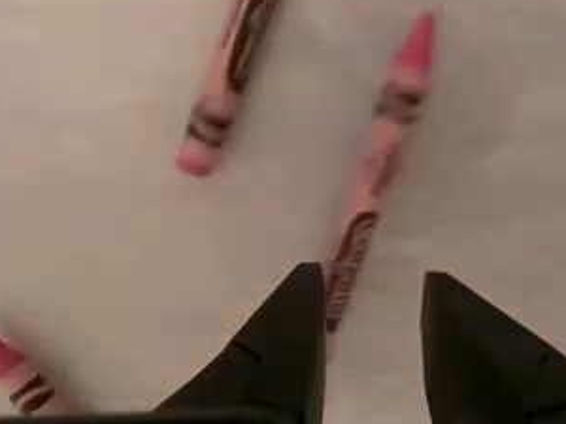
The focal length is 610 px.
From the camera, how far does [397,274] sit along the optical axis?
0.127 m

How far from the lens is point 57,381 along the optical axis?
150 millimetres

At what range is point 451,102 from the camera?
116mm

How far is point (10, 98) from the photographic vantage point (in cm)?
13.8

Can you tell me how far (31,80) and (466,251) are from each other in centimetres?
10.1

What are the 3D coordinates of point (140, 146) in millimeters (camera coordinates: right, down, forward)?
(-31, -14, 134)

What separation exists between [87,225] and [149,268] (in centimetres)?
1.7

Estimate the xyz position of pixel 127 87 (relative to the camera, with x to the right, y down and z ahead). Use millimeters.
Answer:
(-33, -27, 132)

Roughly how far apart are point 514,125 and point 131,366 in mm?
101

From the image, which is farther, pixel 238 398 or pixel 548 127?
pixel 548 127

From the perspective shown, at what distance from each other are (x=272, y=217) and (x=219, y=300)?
0.91 inches

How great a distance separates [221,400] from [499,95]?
8.2 centimetres

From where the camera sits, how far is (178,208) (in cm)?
13.5

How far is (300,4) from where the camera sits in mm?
119

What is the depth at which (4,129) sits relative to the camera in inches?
5.53

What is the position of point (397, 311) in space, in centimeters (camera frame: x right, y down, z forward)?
(2.4, 2.1, 12.8)

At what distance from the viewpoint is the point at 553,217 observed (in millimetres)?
117

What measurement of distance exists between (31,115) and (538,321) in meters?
0.118

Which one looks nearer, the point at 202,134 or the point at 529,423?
the point at 529,423

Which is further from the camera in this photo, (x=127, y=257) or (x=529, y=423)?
(x=127, y=257)

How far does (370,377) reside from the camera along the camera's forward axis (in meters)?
0.133
